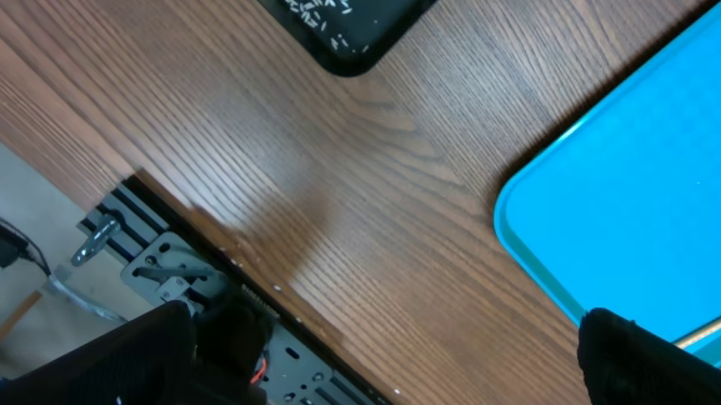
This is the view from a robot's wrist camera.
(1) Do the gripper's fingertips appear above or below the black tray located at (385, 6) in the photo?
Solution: below
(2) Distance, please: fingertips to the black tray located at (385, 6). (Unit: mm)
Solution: 258 mm
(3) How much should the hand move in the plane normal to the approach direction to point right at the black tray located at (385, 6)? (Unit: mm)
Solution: 3 mm left; 56 mm up
